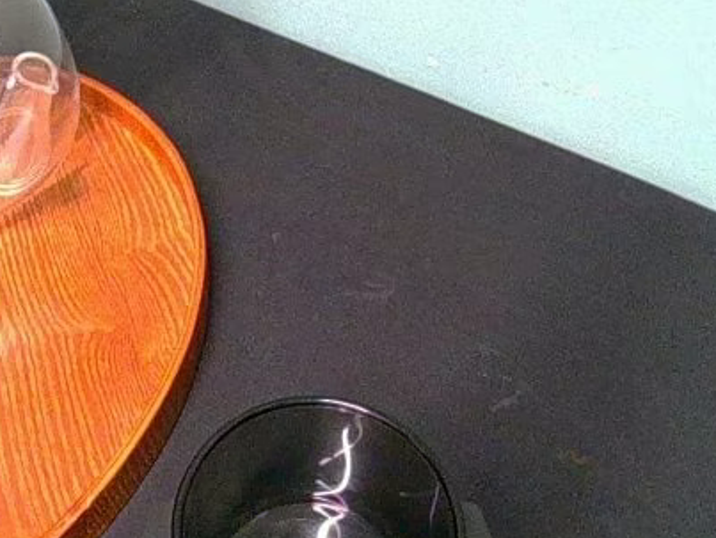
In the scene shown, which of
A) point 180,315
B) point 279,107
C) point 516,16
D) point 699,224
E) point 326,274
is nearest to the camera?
point 180,315

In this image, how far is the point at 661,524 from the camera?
21.8cm

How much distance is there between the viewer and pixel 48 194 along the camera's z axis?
0.303 meters

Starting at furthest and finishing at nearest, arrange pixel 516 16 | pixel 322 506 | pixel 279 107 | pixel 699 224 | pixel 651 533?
1. pixel 279 107
2. pixel 516 16
3. pixel 699 224
4. pixel 651 533
5. pixel 322 506

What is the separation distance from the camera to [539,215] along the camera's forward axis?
1.035 feet

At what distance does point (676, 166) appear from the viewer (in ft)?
1.103

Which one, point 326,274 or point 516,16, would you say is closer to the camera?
point 326,274

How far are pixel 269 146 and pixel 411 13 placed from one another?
0.103 meters

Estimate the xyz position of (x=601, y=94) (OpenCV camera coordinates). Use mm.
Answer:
(110, -79, 337)

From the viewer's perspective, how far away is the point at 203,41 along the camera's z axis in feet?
1.345

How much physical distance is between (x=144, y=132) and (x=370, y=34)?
0.142 metres

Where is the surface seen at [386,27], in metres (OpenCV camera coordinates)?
(0.014, -0.128, 0.383)

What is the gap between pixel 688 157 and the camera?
1.086ft

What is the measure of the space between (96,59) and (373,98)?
0.159 metres

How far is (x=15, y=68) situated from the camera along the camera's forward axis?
0.715ft

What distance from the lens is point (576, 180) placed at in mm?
335

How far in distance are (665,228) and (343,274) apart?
0.464 feet

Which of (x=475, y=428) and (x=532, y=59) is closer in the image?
(x=475, y=428)

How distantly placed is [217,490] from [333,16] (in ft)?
0.982

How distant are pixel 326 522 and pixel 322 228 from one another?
0.142 metres

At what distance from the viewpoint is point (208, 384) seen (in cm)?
24.2

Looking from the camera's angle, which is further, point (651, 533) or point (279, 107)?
point (279, 107)

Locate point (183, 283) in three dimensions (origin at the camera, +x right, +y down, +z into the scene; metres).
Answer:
(-0.068, 0.006, 0.270)
